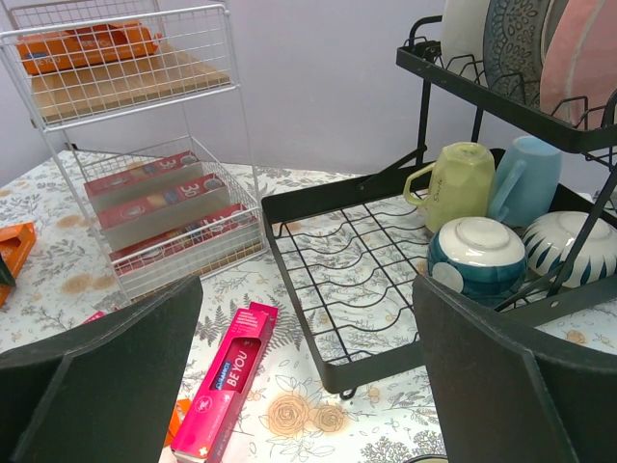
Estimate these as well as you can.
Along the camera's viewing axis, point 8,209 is 70.3 centimetres out.
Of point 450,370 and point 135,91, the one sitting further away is point 135,91.
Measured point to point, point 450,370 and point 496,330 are 2.7 centimetres apart.
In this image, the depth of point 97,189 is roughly 62.6 centimetres.
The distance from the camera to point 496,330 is 8.8 centimetres.
